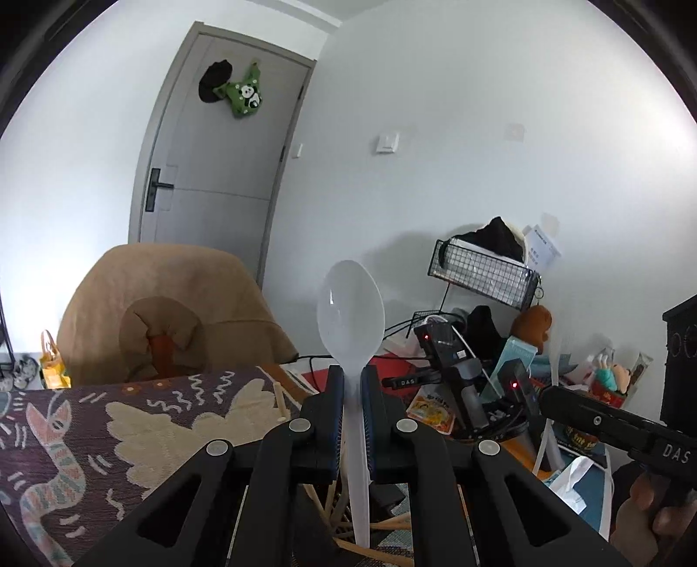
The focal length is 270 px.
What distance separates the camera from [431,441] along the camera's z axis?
0.07m

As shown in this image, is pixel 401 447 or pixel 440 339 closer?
pixel 401 447

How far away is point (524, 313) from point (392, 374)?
0.35 m

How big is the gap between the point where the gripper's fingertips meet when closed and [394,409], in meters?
0.05

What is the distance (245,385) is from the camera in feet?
1.29

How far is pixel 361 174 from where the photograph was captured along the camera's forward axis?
1015 mm

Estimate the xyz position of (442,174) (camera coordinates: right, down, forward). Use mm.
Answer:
(294, -414, 755)

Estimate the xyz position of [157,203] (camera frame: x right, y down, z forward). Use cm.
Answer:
(-102.7, -53.5, 108.5)

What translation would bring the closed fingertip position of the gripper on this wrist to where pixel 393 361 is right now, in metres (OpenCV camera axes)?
(0.097, 0.098, 0.468)

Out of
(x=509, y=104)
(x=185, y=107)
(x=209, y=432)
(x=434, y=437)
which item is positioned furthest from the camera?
(x=185, y=107)

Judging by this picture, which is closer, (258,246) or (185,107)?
(185,107)

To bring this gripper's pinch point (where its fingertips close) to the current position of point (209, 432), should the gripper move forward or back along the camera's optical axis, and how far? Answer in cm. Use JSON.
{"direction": "forward", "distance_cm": 15.0}

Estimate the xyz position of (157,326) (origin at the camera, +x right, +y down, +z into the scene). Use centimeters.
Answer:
(-41.0, 5.0, 46.3)

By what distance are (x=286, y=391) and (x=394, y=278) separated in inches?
24.46

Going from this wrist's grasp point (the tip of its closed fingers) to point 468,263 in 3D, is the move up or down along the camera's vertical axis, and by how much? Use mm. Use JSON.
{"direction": "up", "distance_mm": 126}

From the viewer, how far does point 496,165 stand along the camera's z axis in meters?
0.62

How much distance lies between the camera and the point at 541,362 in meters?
0.47

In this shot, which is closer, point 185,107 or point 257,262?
point 185,107

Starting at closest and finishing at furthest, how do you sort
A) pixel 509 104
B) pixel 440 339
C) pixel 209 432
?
pixel 209 432, pixel 440 339, pixel 509 104

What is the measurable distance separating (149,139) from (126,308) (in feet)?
3.71

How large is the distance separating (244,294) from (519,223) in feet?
2.30

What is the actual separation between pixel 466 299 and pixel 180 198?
1448 millimetres

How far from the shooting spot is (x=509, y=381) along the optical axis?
1.089 feet

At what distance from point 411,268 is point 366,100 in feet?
2.68

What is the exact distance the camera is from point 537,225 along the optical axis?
0.55 metres

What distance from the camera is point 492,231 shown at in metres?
0.52

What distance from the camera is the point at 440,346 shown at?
1.417 ft
